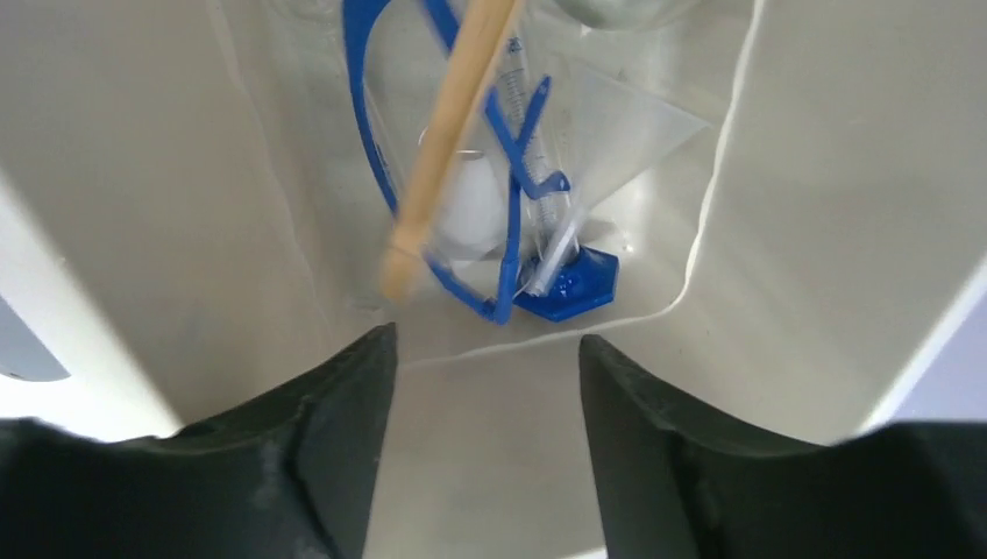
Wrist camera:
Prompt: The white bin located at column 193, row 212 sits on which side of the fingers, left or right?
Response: left

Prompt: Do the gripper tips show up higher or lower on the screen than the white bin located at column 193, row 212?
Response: lower

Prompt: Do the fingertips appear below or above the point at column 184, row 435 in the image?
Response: above

